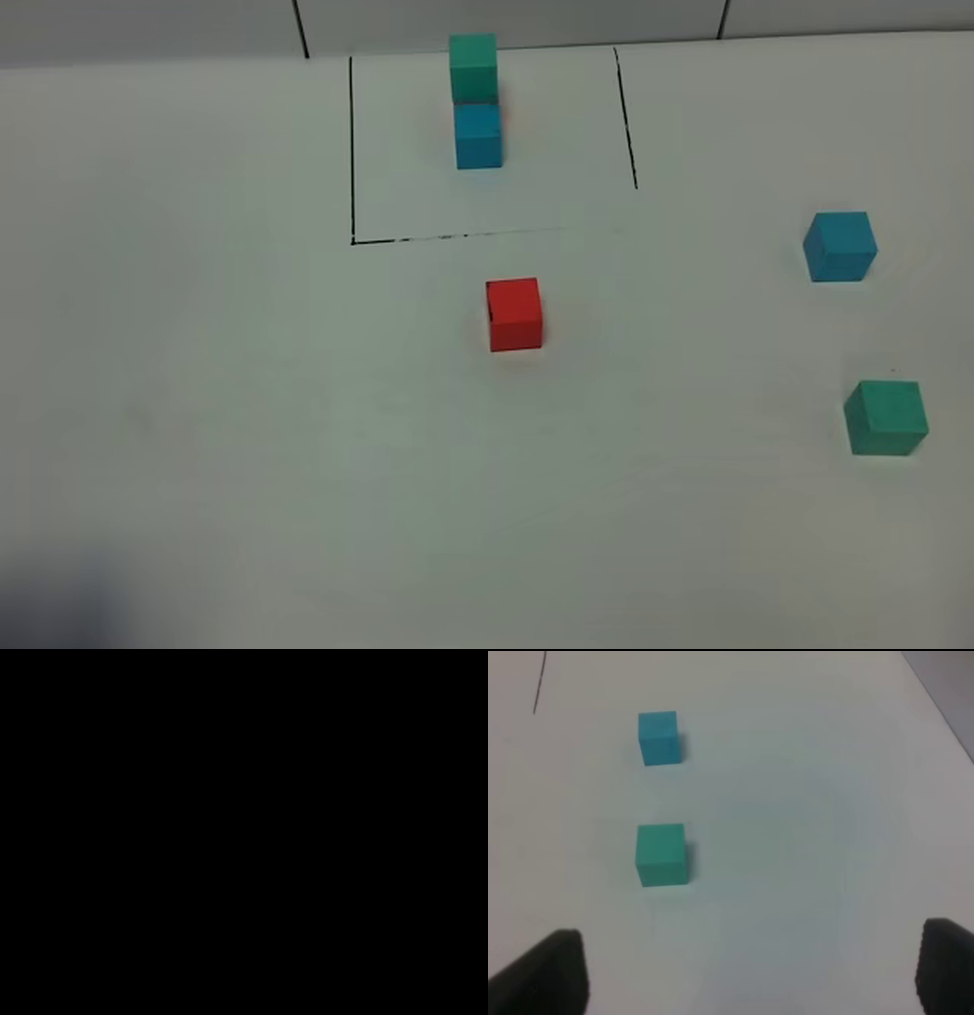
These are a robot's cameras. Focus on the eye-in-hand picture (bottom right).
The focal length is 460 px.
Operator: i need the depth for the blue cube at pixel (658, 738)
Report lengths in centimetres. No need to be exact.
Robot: 47 cm
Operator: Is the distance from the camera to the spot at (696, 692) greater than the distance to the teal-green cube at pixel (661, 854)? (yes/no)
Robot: Yes
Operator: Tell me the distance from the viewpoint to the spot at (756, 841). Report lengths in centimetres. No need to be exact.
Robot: 45 cm
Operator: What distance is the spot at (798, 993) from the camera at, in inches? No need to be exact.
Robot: 14 in
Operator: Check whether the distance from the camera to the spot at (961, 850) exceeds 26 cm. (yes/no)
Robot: Yes
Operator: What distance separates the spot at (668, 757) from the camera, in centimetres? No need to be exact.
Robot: 50 cm
